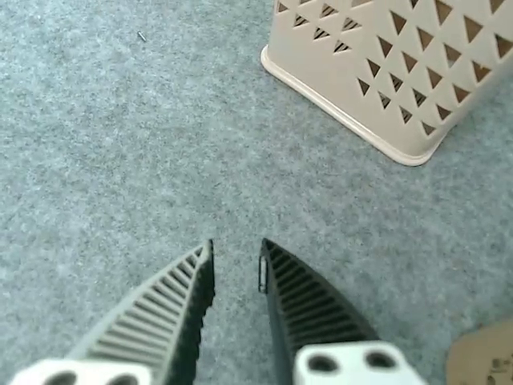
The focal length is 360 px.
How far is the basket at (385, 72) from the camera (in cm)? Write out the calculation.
True size ≈ 13.4 cm
Opposite edges: (284, 83), (491, 83)
Size in the image = 491 - 284 = 207 px
Distance from the camera = focal length * true size / size in the image = 360 * 13.4 / 207 = 23.3 cm
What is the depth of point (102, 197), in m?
0.217
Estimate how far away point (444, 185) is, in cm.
24.8
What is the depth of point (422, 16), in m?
0.185
